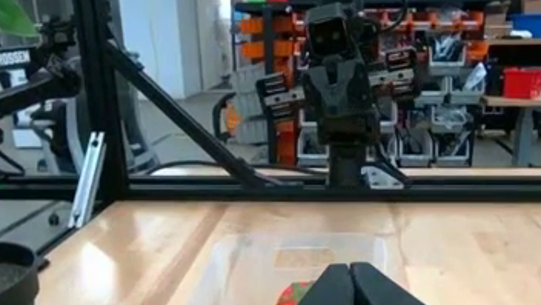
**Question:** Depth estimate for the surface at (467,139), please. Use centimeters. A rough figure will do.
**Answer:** 208

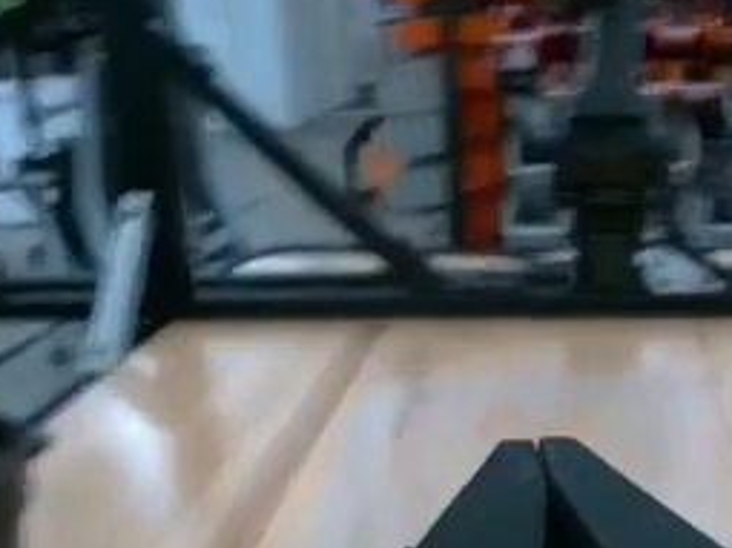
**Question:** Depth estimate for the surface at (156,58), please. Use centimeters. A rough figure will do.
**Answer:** 69

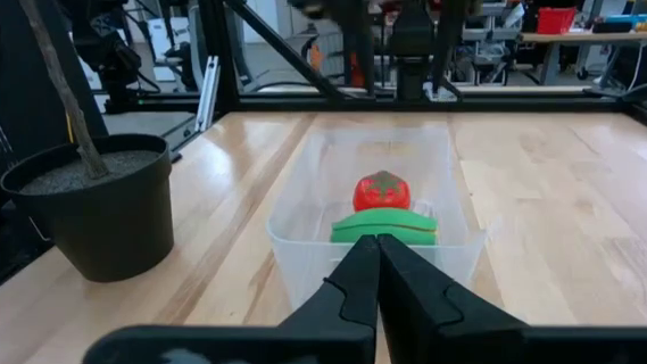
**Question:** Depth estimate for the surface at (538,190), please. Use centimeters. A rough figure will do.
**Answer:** 39

